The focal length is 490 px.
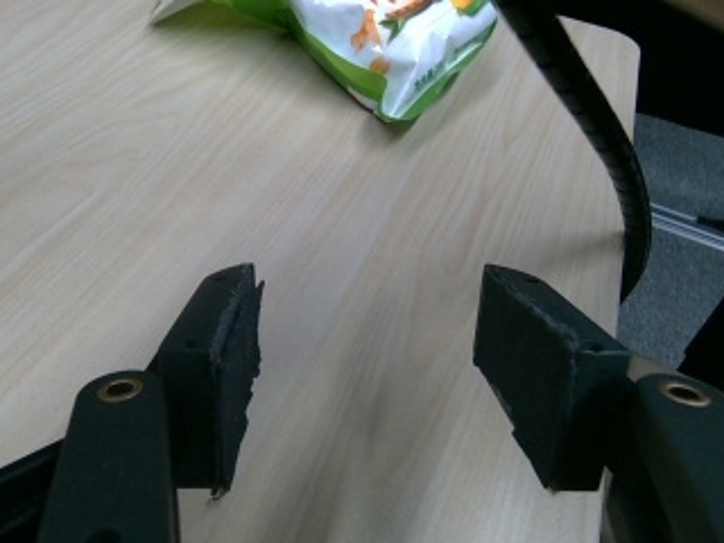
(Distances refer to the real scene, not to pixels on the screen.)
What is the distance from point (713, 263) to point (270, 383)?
4.196 ft

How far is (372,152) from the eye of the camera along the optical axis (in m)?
0.26

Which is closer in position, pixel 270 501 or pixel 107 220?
pixel 270 501

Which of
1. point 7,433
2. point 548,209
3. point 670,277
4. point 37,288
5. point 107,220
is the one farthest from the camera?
point 670,277

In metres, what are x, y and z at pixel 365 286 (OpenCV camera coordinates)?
(0.001, 0.006, 0.202)

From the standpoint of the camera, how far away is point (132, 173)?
0.734 ft

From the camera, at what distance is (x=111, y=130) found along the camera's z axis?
0.788 ft

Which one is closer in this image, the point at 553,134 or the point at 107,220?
the point at 107,220

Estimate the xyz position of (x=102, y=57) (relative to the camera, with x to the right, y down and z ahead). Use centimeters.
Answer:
(-15.4, -12.7, 27.9)

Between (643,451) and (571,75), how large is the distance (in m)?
0.10

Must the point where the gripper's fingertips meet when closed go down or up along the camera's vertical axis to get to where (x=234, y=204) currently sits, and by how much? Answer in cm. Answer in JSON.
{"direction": "up", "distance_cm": 3.8}

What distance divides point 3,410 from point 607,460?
0.558 ft

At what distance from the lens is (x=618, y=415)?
0.07 m

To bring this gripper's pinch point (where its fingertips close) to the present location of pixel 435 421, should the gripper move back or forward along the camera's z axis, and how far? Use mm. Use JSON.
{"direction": "forward", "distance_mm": 56}

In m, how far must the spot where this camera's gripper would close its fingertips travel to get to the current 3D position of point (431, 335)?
0.08

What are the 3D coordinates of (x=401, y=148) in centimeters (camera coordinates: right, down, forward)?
(2.0, -6.5, 26.2)

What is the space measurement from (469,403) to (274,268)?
0.09 meters

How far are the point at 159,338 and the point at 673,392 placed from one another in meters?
0.16

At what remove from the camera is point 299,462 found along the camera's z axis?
6.09 inches

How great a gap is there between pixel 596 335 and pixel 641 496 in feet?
0.07

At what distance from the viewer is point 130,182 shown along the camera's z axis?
220 millimetres

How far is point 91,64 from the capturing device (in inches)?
10.77

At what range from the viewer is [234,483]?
0.484ft

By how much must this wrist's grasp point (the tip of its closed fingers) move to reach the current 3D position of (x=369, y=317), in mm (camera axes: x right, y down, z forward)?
(2, 11, 79)

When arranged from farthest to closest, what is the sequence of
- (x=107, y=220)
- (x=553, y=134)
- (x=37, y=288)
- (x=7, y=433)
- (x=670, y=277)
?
(x=670, y=277) → (x=553, y=134) → (x=107, y=220) → (x=37, y=288) → (x=7, y=433)

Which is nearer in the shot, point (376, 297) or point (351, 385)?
point (351, 385)

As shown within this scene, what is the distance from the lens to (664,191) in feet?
4.24
